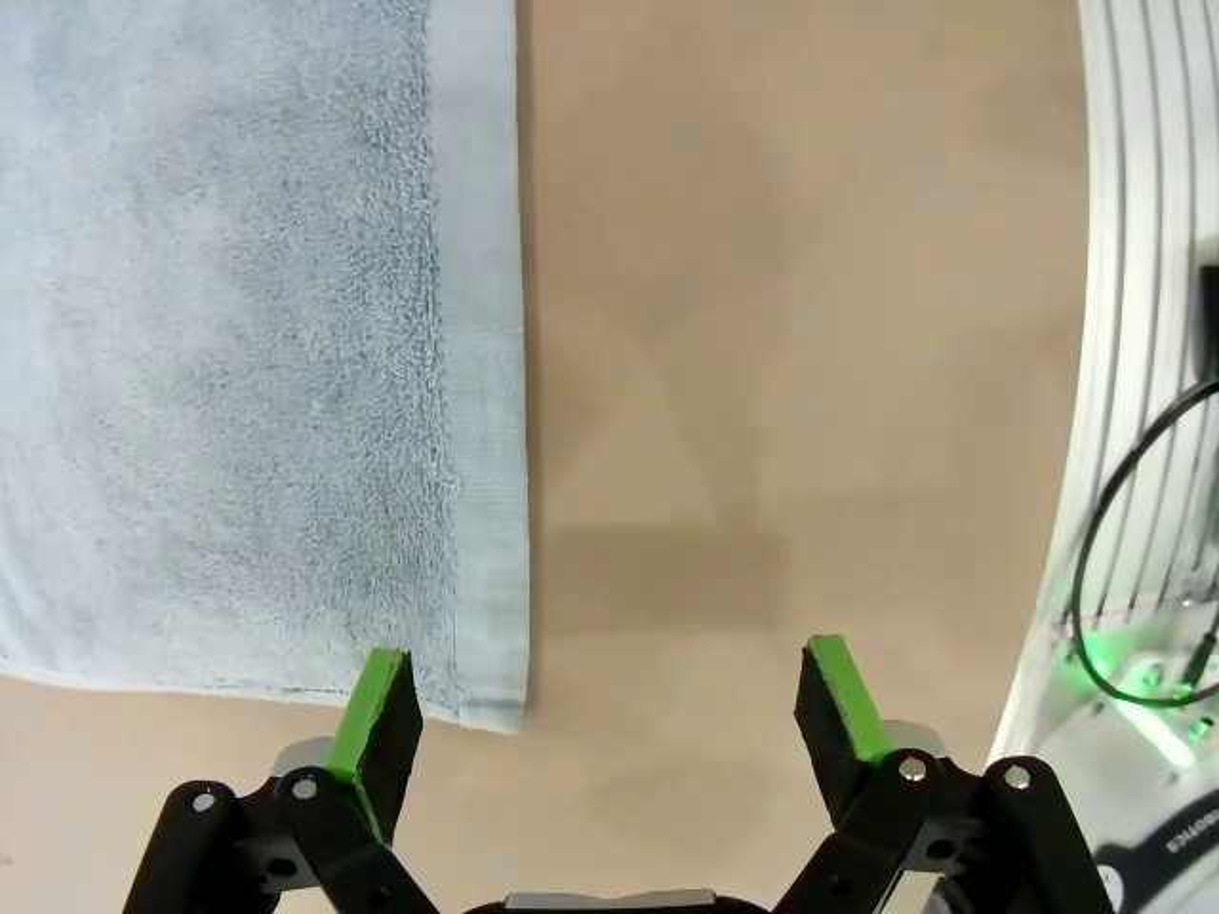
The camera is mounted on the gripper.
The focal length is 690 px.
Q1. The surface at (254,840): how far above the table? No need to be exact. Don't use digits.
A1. eighty-seven millimetres

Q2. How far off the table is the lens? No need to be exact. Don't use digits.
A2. one hundred forty-six millimetres

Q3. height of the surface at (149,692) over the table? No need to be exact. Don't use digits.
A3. zero millimetres

